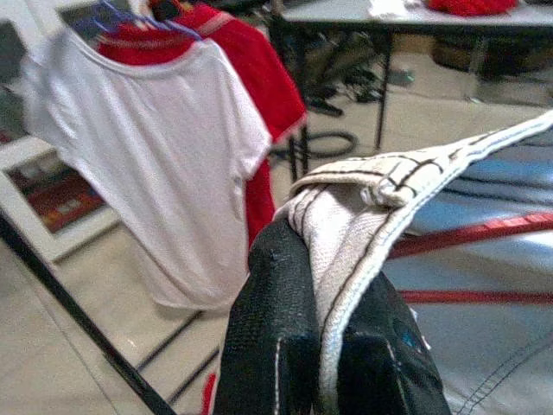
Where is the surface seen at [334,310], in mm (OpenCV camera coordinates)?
(9, 17, 60)

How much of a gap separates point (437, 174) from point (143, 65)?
1.994 feet

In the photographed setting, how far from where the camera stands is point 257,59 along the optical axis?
0.612m

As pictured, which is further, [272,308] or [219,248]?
[219,248]

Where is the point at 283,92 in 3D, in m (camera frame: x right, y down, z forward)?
(0.005, -0.225, 0.651)

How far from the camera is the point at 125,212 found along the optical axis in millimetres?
708

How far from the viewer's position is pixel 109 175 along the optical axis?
0.660m

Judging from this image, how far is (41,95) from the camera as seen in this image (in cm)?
55.8

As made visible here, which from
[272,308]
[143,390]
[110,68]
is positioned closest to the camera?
[272,308]

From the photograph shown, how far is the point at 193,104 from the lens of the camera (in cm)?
58.4

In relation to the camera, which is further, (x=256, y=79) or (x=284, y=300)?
(x=256, y=79)

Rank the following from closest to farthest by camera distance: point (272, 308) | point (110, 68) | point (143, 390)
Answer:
point (272, 308), point (110, 68), point (143, 390)

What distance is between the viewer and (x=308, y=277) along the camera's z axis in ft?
0.217

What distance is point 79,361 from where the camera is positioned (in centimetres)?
91.5

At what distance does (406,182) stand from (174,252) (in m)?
0.783

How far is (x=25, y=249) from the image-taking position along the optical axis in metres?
0.529

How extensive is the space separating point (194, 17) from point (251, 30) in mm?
95

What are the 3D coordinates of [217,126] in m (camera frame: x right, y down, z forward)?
(-0.113, -0.150, 0.614)

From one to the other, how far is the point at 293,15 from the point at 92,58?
1.824ft

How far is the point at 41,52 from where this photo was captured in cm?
52.6

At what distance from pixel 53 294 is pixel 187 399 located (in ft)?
1.344

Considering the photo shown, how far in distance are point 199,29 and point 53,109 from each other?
27.8 cm

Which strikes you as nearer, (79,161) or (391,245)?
(391,245)
